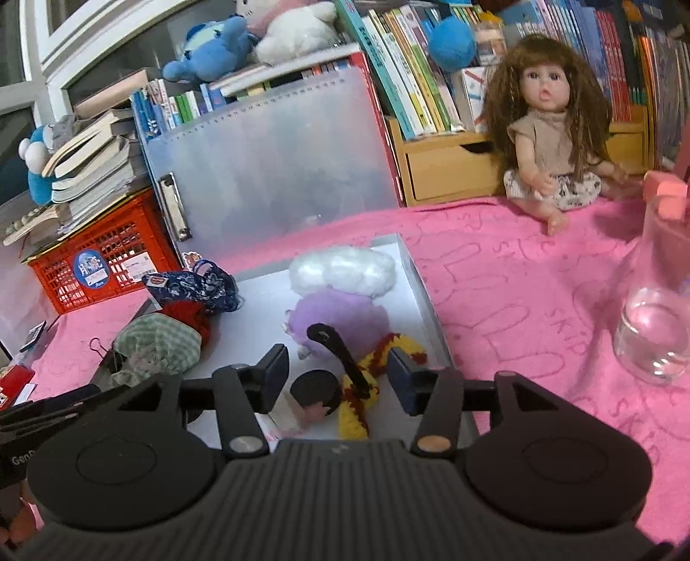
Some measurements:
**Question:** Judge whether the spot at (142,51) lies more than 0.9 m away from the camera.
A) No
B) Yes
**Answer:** A)

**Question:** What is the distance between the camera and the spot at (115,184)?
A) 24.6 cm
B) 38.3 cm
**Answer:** B)

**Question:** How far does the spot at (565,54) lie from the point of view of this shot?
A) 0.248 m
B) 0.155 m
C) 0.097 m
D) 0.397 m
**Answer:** A)

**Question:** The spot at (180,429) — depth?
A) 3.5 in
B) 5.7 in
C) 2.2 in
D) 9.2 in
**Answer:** C)

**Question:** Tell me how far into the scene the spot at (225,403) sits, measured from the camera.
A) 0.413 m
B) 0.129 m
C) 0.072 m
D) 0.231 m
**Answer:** C)

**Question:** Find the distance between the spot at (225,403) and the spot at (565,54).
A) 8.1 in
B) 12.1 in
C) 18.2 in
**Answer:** C)

